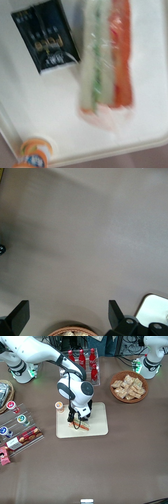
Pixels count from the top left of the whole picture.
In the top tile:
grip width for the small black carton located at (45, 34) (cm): 5.4
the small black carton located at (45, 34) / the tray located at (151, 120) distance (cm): 19.7
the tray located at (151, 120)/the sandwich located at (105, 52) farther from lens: tray
